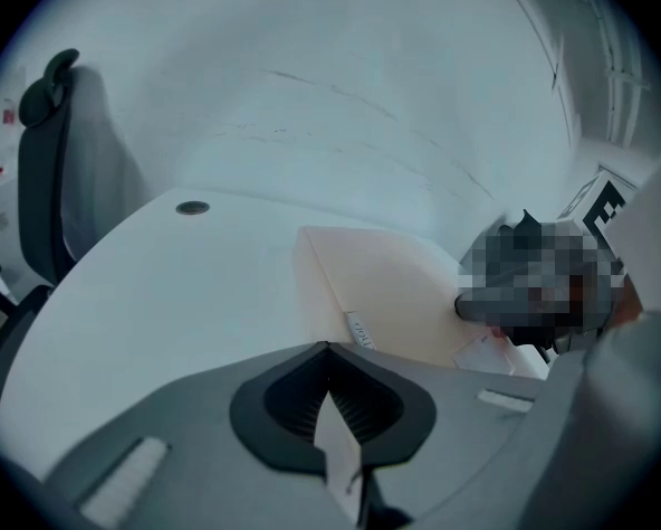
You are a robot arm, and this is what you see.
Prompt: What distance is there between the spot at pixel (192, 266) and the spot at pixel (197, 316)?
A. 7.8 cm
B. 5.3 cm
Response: A. 7.8 cm

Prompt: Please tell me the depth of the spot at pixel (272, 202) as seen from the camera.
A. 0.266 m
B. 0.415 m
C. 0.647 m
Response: B. 0.415 m

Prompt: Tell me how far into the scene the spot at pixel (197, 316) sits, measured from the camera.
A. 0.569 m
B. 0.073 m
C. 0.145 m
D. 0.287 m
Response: C. 0.145 m

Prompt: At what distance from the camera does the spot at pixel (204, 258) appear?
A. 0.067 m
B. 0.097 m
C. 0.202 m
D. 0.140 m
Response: C. 0.202 m

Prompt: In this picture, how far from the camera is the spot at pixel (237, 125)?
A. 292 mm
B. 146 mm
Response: A. 292 mm

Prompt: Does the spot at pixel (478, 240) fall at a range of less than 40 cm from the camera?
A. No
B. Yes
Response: A. No

